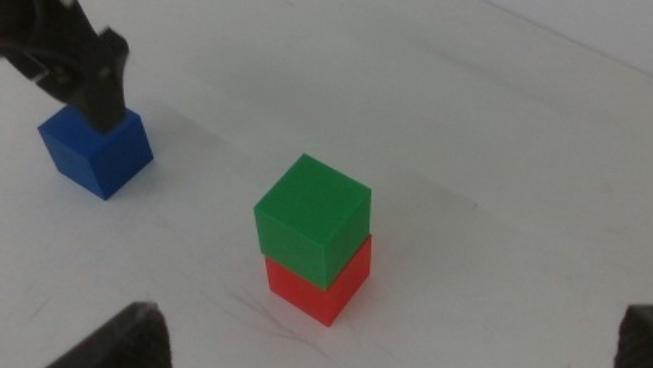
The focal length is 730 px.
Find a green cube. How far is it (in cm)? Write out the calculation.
Position in the image: (315, 207)
Edge pixels: (285, 265), (339, 173)
Size in the image = sqrt((339 - 285)^2 + (265 - 173)^2) = 107 px
Real size: about 6.8 cm
Depth = focal length * real size / size in the image = 730 * 6.8 / 107 = 46.4 cm
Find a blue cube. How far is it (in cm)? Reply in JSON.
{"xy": [98, 158], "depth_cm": 51.3}
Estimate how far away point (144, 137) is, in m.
0.545
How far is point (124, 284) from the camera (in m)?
0.501
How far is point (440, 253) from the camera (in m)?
0.524
